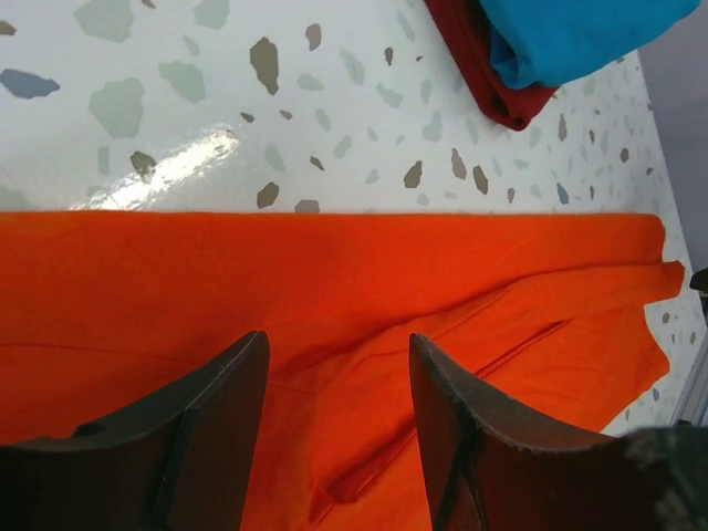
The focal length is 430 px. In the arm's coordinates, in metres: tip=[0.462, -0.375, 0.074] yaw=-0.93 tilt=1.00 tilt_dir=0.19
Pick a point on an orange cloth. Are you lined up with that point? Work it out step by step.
Orange cloth: at (118, 301)
Where the gripper would land if lowered vertically: (271, 325)
Error right in the image ≈ -0.062 m
Error up in the image ≈ 0.012 m
Image right, in the arm's axes = (cos(yaw), sin(yaw)) = (cos(-0.93), sin(-0.93)) = (0.598, -0.802)
Image up, in the arm's axes = (-sin(yaw), cos(yaw)) = (0.802, 0.598)
Move = error right * image right + error up * image up = -0.062 * (0.598, -0.802) + 0.012 * (0.802, 0.598) = (-0.027, 0.057) m
New position = tip + move = (0.462, -0.375) + (-0.027, 0.057) = (0.435, -0.318) m
Distance to move = sqrt((-0.027)^2 + 0.057^2) = 0.063 m
Lined up (within 0.02 m)? 0.063 >= 0.02, so no
